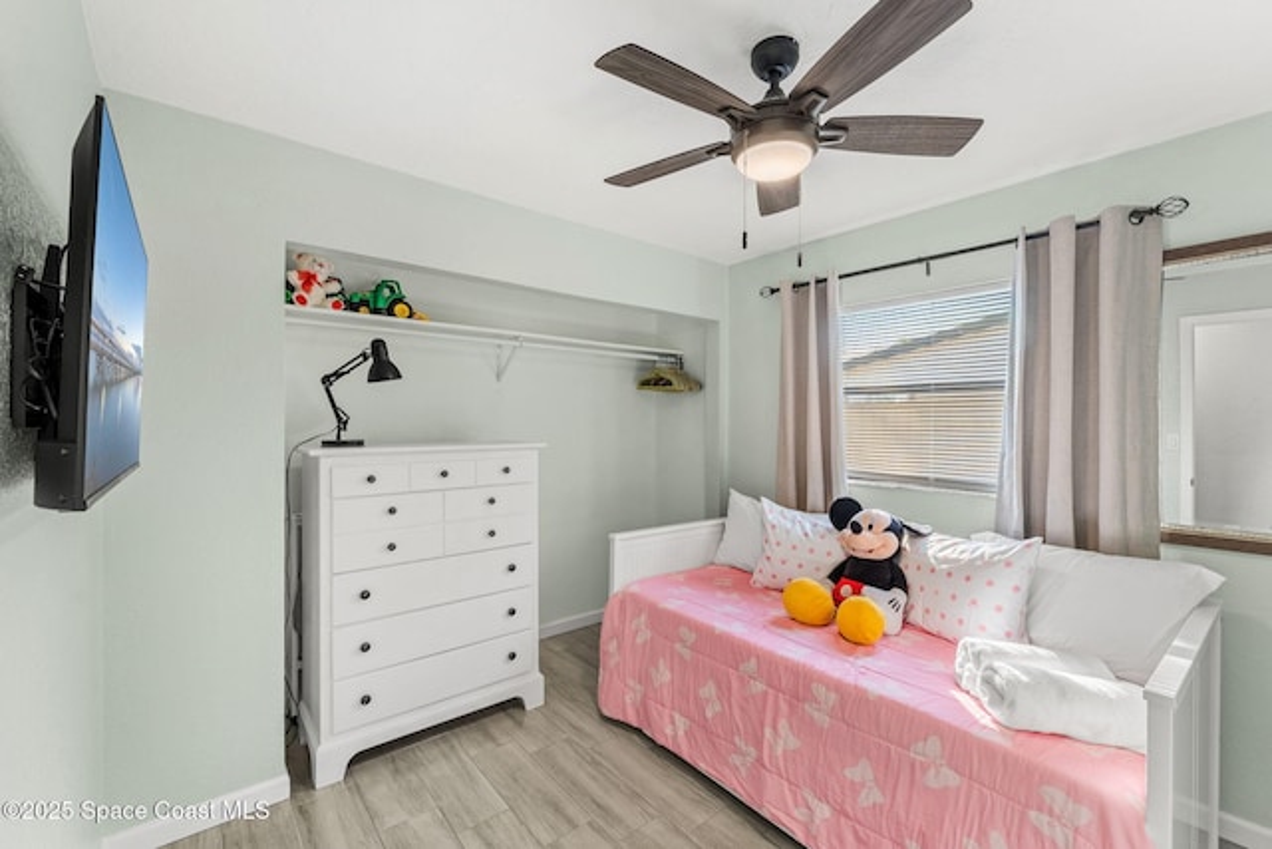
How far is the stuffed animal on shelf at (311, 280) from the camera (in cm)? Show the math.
Endpoints: (285, 286), (344, 286)
Physical span ~ 24.6 cm
Span in pixels = 344 - 285 = 59 px
Focal length ~ 550 px
Depth = focal length * physical span / span in pixels = 550 * 24.6 / 59 = 229.3 cm
